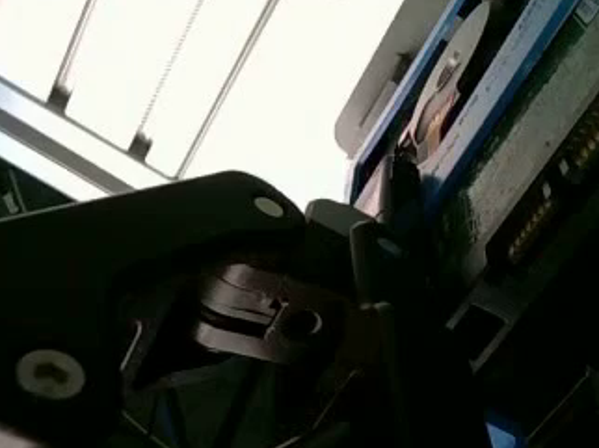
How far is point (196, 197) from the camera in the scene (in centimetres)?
10.8

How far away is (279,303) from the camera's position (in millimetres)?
110

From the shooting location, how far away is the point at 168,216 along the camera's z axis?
0.336 feet

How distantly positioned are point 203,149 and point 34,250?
0.257 m

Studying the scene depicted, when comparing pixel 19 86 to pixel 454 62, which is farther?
pixel 19 86

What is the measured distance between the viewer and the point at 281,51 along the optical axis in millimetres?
314

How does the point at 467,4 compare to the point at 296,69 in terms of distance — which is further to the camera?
the point at 296,69

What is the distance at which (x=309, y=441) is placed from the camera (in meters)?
0.082

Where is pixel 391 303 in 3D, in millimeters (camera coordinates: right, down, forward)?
(13, 11, 99)

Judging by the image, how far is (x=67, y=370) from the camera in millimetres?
73

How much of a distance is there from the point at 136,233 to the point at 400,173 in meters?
0.080

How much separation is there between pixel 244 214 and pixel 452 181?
0.164 feet

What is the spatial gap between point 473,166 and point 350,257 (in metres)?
0.036

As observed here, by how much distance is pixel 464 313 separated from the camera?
11.7 centimetres

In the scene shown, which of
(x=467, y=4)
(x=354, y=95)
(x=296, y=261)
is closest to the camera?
(x=296, y=261)

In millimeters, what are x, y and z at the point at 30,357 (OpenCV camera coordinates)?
(-25, 13, 73)

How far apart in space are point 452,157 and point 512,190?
0.093 feet

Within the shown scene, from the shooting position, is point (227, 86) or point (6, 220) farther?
point (227, 86)

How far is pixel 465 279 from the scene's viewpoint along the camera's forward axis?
118 millimetres

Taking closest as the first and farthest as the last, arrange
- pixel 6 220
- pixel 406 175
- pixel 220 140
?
pixel 6 220
pixel 406 175
pixel 220 140

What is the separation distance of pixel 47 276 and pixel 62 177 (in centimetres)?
28.8

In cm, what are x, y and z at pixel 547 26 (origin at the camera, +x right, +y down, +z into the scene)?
(4.4, -3.5, 12.8)

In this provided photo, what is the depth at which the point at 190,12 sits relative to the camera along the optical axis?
31.5cm
